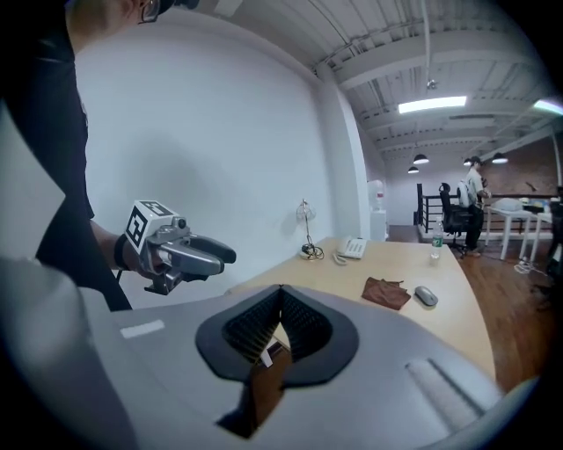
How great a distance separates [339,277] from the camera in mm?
600

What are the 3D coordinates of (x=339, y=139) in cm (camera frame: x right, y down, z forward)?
(61.4, -89.3, 124.1)

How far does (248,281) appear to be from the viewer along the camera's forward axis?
680 millimetres

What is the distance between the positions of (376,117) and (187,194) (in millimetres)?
3932

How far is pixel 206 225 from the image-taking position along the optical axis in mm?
561

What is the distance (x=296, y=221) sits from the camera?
976 millimetres

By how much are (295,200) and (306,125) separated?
2.535 feet

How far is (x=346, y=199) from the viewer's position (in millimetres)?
1342

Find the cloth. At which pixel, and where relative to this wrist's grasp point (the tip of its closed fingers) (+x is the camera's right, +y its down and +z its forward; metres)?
(387, 291), offset (0.416, 0.220, 0.295)

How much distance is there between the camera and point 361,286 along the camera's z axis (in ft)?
1.604

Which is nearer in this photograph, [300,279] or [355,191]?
[300,279]

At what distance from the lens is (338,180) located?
135.1cm

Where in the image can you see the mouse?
(427, 295)

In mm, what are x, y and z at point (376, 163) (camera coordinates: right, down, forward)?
(3006, -1853, 3551)

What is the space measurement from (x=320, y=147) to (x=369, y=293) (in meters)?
1.315

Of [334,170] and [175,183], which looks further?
[334,170]

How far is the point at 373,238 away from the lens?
175.5cm

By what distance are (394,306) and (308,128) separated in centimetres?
140.2

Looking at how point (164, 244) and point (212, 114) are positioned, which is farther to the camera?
point (212, 114)
